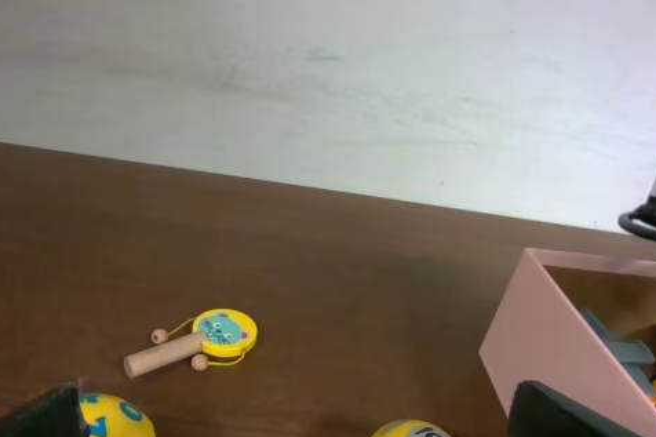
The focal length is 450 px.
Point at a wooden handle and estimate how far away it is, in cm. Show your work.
Pixel: (155, 357)
Edges: (126, 368), (206, 338)
Span in the image = √((206 − 126)² + (368 − 338)²) = 85 px
Physical span ≈ 5.8 cm
Distance from the camera = focal length × physical span ÷ span in the image = 450 × 5.8 ÷ 85 = 30.7 cm
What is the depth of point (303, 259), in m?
0.464
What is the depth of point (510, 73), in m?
0.531
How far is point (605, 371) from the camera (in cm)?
23.0
